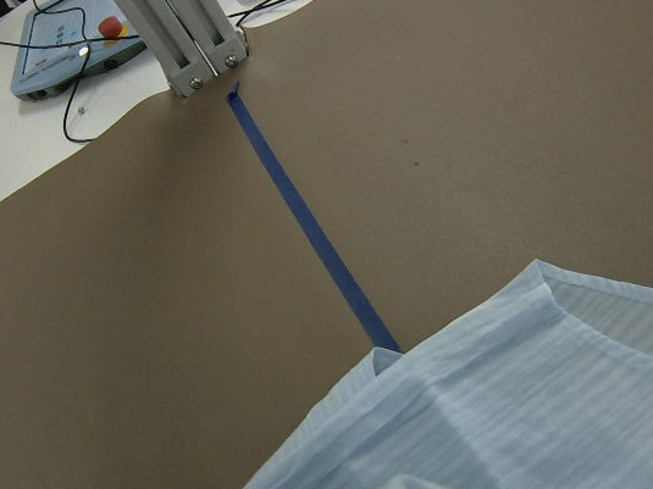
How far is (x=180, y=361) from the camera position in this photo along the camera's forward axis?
32.2cm

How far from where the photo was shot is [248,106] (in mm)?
424

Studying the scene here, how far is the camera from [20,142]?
0.727 m

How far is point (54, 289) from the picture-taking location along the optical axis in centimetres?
39.2

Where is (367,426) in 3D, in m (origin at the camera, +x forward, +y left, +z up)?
(0.254, -0.018, -0.081)

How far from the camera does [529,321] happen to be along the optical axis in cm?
26.1

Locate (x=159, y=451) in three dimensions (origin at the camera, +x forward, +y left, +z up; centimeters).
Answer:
(29.7, 8.7, -10.7)

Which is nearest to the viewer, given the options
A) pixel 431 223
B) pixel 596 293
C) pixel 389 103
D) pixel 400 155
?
pixel 596 293

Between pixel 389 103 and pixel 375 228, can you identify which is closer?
pixel 375 228

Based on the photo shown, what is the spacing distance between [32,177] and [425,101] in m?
0.520

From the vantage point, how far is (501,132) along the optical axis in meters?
0.328

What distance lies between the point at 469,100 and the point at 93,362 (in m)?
0.281

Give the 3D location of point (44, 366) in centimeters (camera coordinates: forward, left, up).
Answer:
(35.8, 17.7, -7.7)

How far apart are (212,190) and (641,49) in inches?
11.02

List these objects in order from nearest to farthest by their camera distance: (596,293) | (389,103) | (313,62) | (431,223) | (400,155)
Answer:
(596,293) < (431,223) < (400,155) < (389,103) < (313,62)

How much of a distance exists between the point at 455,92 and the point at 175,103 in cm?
22.8

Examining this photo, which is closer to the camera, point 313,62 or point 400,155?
point 400,155

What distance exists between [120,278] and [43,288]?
0.066 m

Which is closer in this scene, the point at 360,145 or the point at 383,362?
the point at 383,362

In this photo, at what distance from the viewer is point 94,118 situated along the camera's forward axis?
27.28 inches

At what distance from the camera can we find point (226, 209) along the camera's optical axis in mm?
375

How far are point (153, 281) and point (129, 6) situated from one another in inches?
7.48

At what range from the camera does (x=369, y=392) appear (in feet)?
0.850
